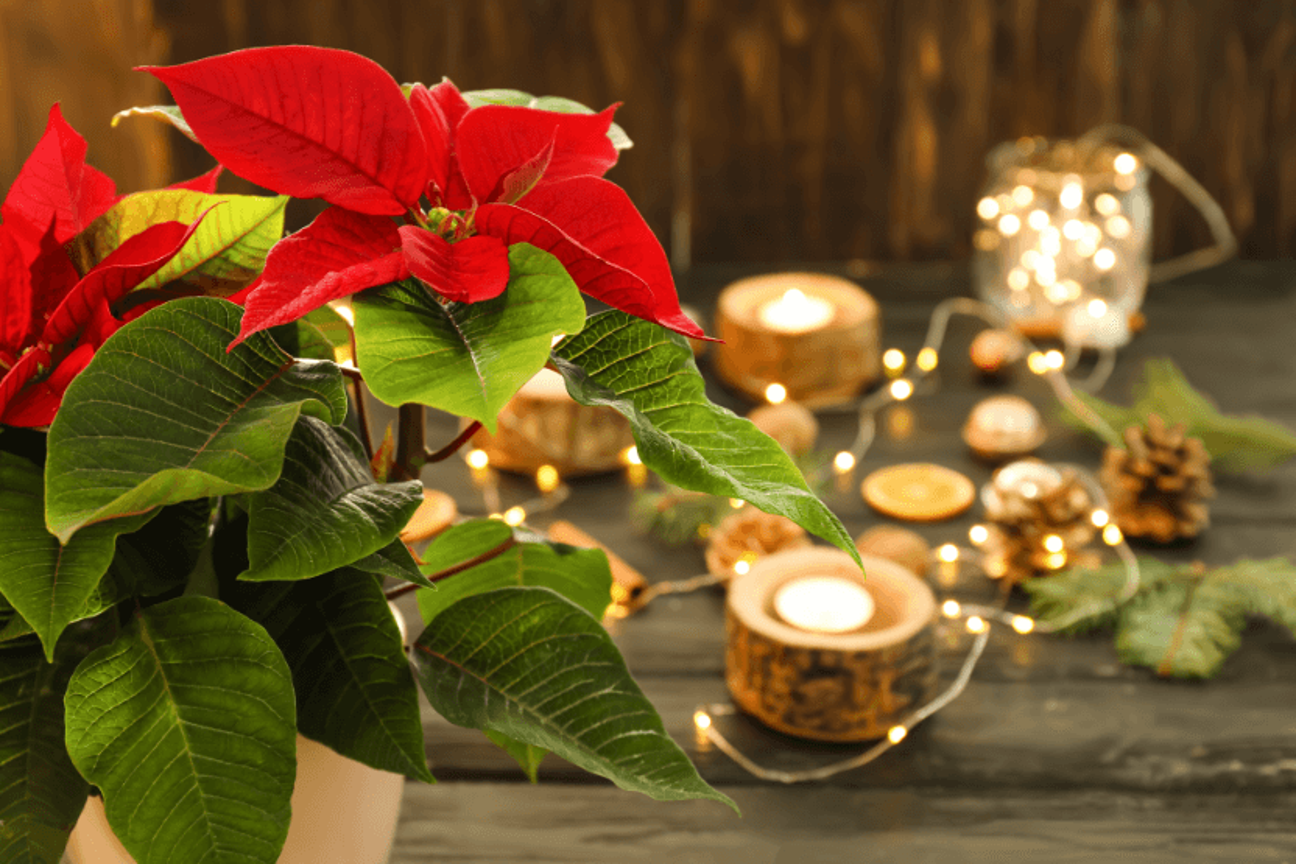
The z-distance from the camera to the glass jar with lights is 40.8 inches.
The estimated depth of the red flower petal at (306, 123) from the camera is 18.3 inches.
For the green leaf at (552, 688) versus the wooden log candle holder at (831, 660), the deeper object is the wooden log candle holder.
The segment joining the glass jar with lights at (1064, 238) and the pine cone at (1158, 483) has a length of 9.2 inches.
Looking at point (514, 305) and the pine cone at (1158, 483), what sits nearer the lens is point (514, 305).
